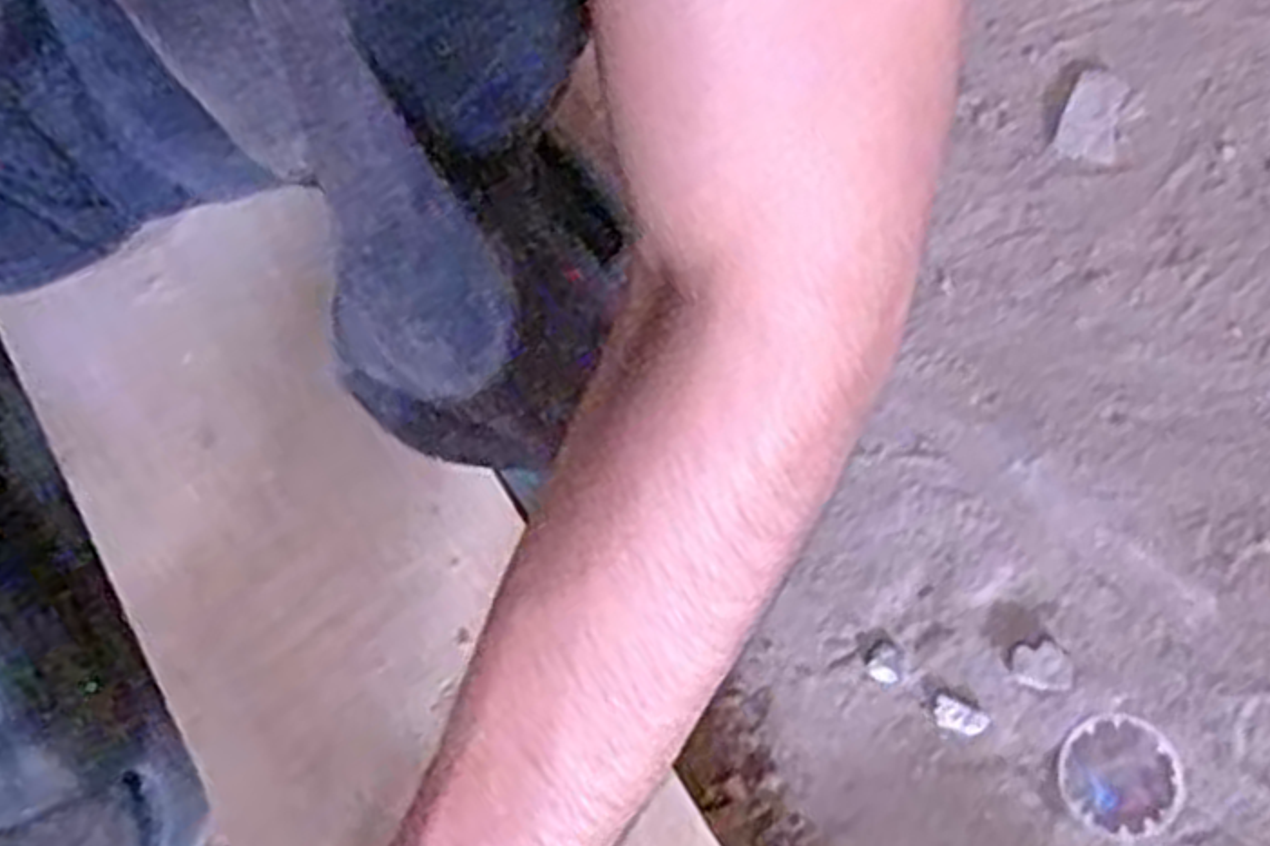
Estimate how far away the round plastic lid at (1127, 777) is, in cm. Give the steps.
Endpoints: (1055, 776), (1184, 776)
True size ≈ 5.8 cm
Size in the image = 1184 − 1055 = 129 px
Focal length ≈ 1320 px
Depth = focal length × true size / size in the image = 1320 × 5.8 / 129 = 59.3 cm
